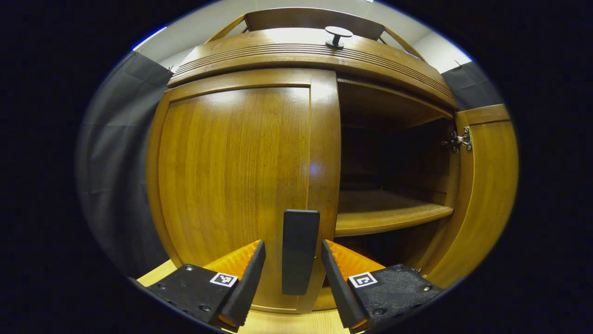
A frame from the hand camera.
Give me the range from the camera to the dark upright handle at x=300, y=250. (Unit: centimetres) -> 11.0
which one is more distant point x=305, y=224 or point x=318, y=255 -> point x=318, y=255
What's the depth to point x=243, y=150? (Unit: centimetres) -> 14.8
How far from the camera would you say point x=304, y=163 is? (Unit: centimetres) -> 14.8
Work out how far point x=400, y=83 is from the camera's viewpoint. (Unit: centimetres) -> 14.7
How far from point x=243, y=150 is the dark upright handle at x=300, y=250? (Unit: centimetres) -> 12.3
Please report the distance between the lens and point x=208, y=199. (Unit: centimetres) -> 14.9
